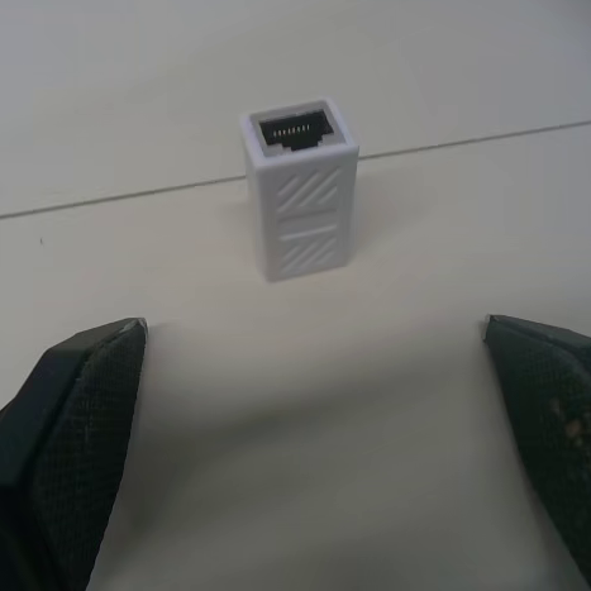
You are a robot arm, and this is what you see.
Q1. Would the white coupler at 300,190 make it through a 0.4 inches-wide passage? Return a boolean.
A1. false

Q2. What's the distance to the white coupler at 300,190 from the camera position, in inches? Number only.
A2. 4

